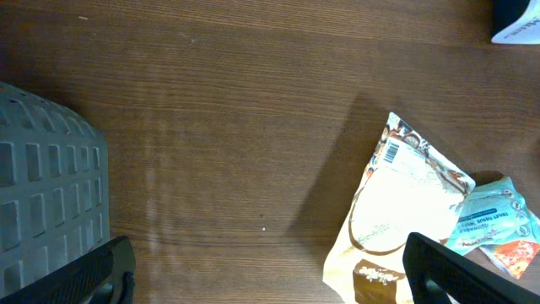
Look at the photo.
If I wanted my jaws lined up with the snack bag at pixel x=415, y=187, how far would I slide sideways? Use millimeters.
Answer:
Looks like 167 millimeters right.
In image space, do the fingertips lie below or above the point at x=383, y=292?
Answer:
In the 2D image, the fingertips are above the point at x=383, y=292.
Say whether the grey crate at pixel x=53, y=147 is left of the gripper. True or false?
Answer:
True.
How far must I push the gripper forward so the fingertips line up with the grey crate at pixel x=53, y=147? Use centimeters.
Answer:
12.2 centimeters more.
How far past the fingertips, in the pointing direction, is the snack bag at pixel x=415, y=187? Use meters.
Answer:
0.196 meters from the fingertips.
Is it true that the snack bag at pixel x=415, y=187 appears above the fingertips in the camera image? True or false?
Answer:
True.
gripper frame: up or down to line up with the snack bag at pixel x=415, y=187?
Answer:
Move down.
